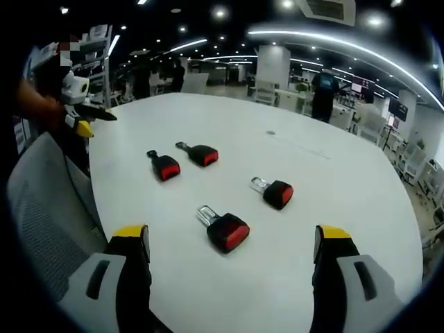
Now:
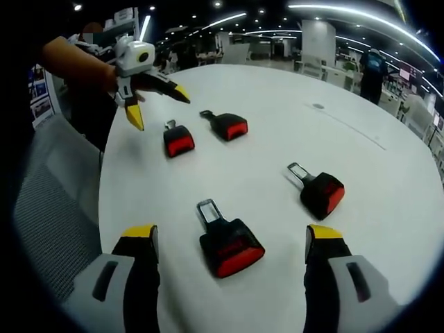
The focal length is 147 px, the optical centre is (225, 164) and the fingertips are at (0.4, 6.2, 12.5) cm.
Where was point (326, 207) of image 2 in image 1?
[281, 200]
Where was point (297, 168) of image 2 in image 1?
[258, 180]
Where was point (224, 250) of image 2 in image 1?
[223, 231]
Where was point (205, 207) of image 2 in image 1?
[203, 210]
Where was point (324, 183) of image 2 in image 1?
[277, 186]
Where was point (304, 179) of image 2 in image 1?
[264, 187]
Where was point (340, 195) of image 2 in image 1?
[290, 192]
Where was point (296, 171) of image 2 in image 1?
[258, 182]
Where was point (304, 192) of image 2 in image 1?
[265, 194]
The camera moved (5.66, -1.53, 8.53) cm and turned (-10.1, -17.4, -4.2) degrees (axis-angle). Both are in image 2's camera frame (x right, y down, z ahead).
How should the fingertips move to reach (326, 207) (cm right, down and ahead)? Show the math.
In image 1: (281, 200)
Lens distortion: too large to triangulate
Estimated depth ≈ 13.7 cm
Right of the camera ≈ 11.8 cm
Down from the camera ≈ 5.0 cm
Offset = (right, down, depth) - fingertips = (11.8, 5.0, 13.7) - (0.4, 6.2, 12.5) = (11.4, -1.2, 1.2) cm
If I closed now, would that point be between the fingertips? no
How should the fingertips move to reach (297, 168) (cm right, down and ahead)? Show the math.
In image 1: (258, 180)
Lens distortion: too large to triangulate
Estimated depth ≈ 21.0 cm
Right of the camera ≈ 11.3 cm
Down from the camera ≈ 0.6 cm
Offset = (right, down, depth) - fingertips = (11.3, 0.6, 21.0) - (0.4, 6.2, 12.5) = (10.9, -5.6, 8.5) cm
If I closed now, would that point be between the fingertips? no
